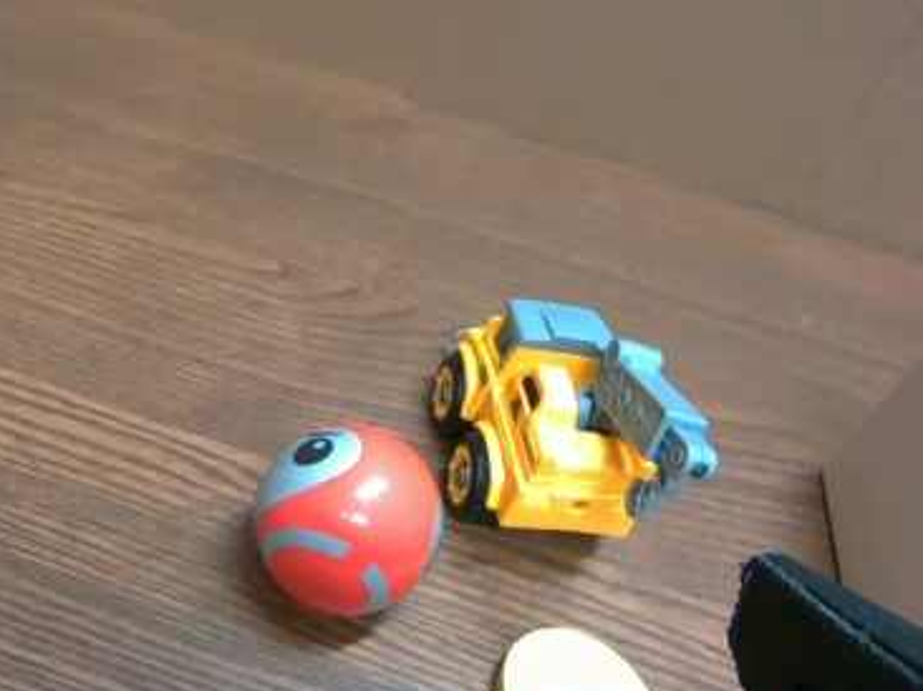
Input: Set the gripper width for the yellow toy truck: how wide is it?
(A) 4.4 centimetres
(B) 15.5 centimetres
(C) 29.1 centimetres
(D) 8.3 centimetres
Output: D
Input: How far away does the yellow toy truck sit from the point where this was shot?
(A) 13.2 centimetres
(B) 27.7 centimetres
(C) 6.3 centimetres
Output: B
